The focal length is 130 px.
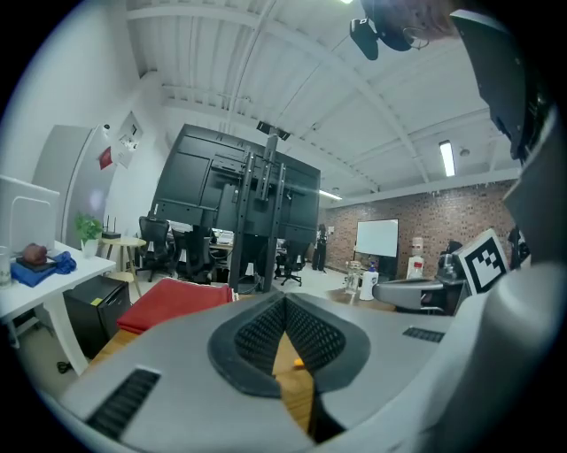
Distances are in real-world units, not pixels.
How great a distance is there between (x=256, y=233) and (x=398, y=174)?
409.4 cm

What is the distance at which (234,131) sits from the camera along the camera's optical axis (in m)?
2.382

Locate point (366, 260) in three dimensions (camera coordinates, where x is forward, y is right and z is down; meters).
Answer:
(3.529, 2.432, 1.075)

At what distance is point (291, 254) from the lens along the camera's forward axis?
2.916m

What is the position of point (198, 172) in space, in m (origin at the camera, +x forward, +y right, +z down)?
(0.754, -0.547, -0.338)

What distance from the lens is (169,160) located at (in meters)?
0.674

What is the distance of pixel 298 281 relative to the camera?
303.5 centimetres

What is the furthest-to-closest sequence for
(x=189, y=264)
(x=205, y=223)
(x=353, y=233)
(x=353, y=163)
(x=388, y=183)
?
(x=353, y=233), (x=388, y=183), (x=353, y=163), (x=189, y=264), (x=205, y=223)

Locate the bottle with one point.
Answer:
(299, 361)

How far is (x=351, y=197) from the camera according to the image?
186.57 inches

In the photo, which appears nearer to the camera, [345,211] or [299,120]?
[299,120]

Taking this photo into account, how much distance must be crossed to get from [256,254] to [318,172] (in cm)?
123.6

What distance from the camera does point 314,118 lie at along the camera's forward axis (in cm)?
189.3

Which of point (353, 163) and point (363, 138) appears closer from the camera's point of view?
point (363, 138)

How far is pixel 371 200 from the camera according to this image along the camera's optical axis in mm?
4023

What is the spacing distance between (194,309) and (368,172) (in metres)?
4.231

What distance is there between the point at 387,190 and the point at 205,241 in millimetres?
4978

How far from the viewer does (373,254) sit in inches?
124.11
